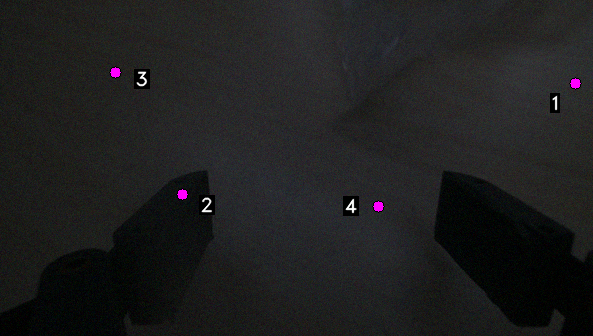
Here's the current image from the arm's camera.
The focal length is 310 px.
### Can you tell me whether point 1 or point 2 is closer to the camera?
Point 2.

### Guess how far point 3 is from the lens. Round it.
Approximately 18 centimeters.

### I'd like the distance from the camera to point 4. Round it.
Approximately 12 centimeters.

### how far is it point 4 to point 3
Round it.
Approximately 16 centimeters.

